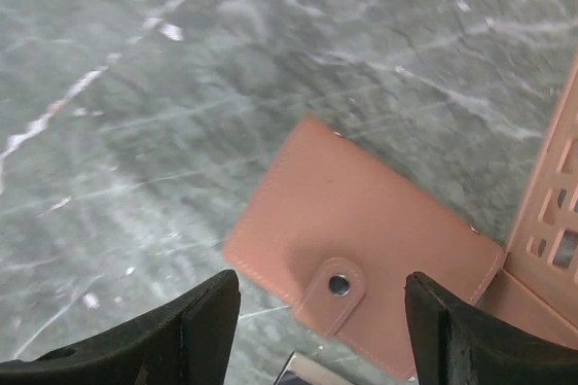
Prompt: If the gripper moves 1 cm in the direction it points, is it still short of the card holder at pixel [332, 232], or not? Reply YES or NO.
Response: YES.

